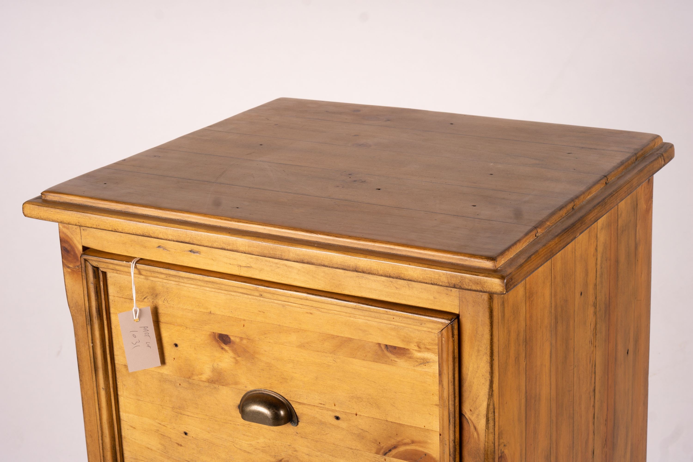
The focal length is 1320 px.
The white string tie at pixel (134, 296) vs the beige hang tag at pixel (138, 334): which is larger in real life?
The beige hang tag.
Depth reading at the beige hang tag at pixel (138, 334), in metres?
Around 1.72 metres.
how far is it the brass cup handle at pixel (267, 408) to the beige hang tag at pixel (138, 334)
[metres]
Around 0.20 metres.
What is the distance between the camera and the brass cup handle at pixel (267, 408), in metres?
Around 1.65 metres.
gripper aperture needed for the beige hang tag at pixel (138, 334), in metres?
Around 0.04 metres.
